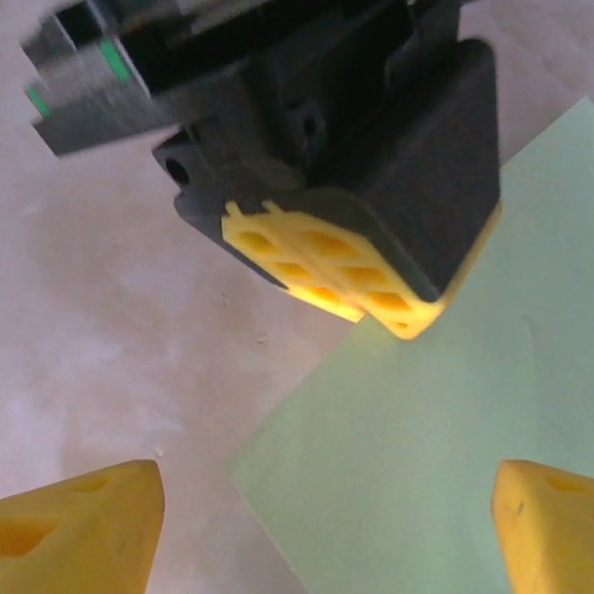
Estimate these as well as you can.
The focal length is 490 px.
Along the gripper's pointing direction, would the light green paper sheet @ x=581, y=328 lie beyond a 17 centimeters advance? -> No.
